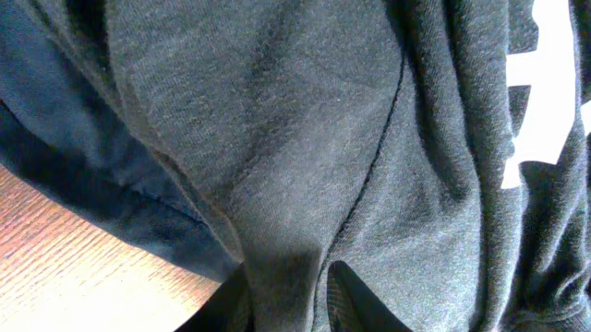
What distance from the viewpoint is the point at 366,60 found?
0.423ft

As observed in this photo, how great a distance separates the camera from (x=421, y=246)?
0.148 m

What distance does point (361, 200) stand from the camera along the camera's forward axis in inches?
5.34

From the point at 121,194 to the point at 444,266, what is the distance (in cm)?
15.9

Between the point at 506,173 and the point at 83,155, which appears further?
the point at 506,173

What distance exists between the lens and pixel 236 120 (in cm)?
11.2

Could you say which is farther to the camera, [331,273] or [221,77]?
[221,77]

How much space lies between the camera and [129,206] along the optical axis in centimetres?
12.3

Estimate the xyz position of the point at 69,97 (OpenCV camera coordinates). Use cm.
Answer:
(-8.2, -2.5, 10.9)

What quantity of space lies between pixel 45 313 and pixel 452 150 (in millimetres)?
198

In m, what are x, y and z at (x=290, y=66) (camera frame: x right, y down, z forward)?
(-0.001, -0.038, 0.116)

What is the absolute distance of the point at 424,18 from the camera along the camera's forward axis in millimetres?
127

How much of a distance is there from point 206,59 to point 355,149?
7.1 centimetres

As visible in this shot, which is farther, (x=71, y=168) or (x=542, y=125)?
(x=542, y=125)

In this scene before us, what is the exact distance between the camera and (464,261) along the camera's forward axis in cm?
16.0

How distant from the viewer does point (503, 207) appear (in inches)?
6.12

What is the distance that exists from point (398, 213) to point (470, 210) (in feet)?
0.134

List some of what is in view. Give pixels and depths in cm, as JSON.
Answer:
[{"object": "navy cloth", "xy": [55, 120], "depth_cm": 11.0}, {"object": "black garment", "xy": [305, 120], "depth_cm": 11.7}]
